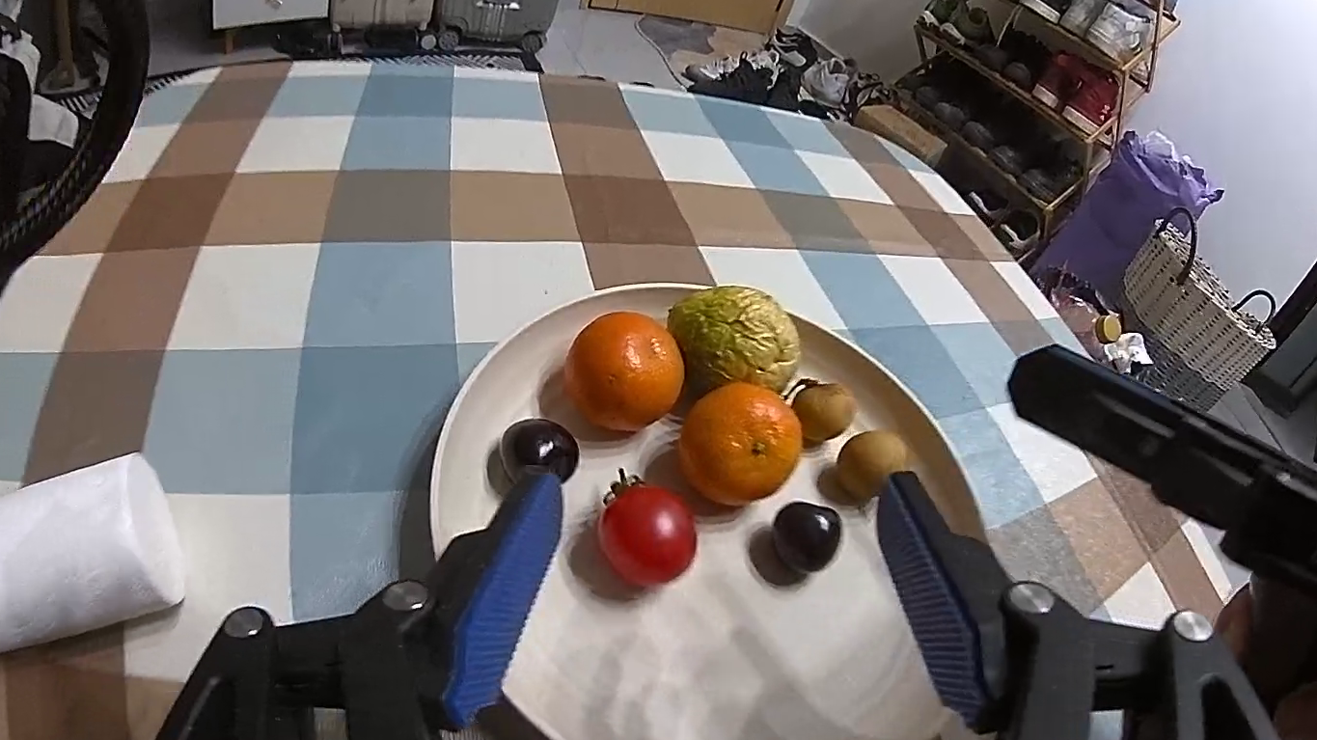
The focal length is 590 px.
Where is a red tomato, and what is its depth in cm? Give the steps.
Location: (645, 534)
Edges: (599, 517), (694, 557)
Size in the image = sqrt((694 - 599)^2 + (557 - 517)^2) = 103 px
Actual size ≈ 3.4 cm
Depth = focal length * actual size / size in the image = 590 * 3.4 / 103 = 19.5 cm
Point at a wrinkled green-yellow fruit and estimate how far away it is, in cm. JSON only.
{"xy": [735, 337], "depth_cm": 23.4}
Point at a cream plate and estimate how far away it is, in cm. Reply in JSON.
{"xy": [735, 703], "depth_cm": 17.2}
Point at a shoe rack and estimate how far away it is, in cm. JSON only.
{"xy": [1044, 38], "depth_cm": 147.4}
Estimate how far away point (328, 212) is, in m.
0.268
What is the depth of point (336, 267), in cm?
24.6
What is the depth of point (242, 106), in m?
0.301
